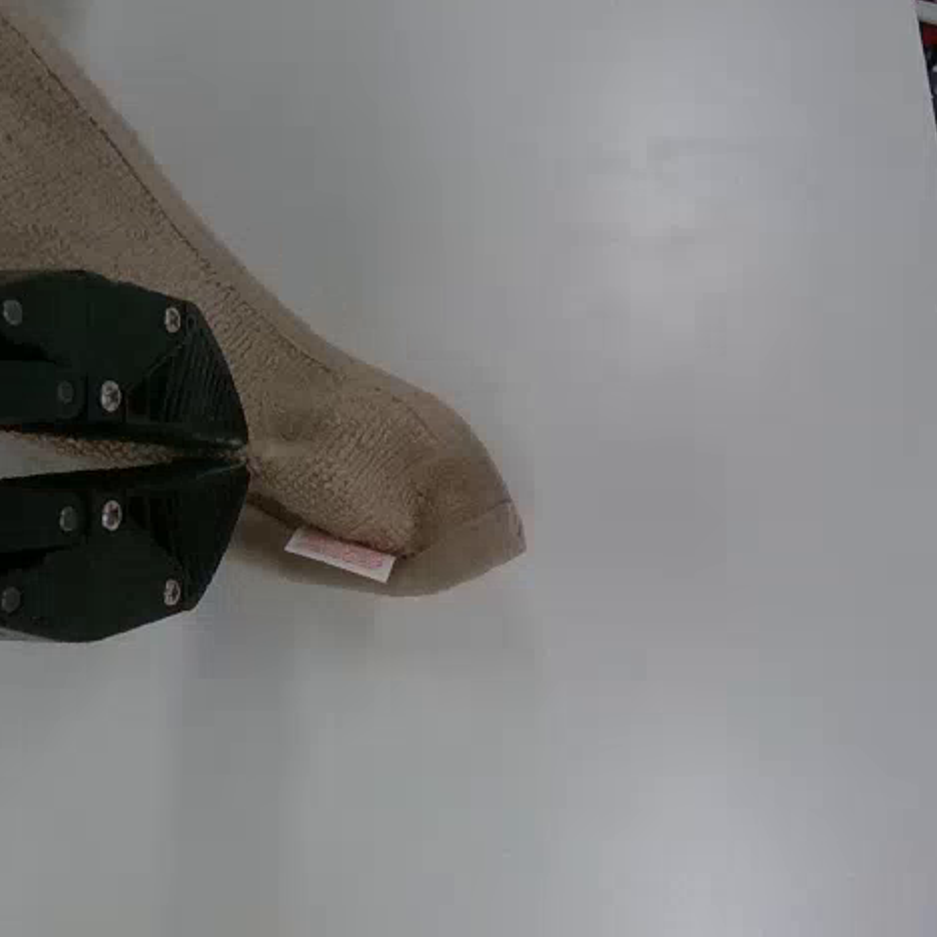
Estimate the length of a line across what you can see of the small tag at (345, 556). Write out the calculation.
Physical size ≈ 3.1 cm
Edge pixels: (288, 537), (391, 571)
Size in the image = √((391 − 288)² + (571 − 537)²) = 108 px
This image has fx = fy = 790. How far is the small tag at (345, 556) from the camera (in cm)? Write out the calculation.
Distance = focal length × physical size / size in the image = 790 × 3.1 / 108 = 22.7 cm
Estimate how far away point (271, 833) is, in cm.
20.1
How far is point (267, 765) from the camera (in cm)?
20.5
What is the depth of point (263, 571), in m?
0.218
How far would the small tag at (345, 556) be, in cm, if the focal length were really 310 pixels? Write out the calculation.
Distance = focal length × physical size / size in the image = 310 × 3.1 / 108 = 8.9 cm
